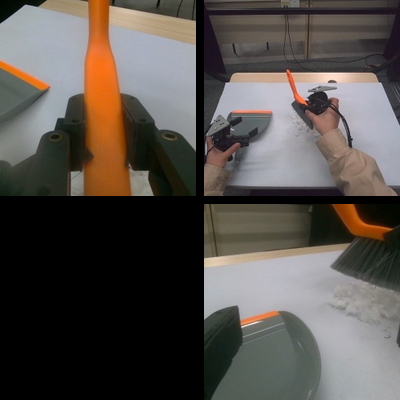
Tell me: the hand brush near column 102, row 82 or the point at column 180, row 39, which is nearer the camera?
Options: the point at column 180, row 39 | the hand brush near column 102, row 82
the hand brush near column 102, row 82
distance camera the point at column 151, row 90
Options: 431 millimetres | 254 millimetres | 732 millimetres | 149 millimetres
254 millimetres
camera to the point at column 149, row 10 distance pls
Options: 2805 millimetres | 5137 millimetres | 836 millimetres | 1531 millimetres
1531 millimetres
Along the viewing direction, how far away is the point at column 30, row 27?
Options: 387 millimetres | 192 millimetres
387 millimetres
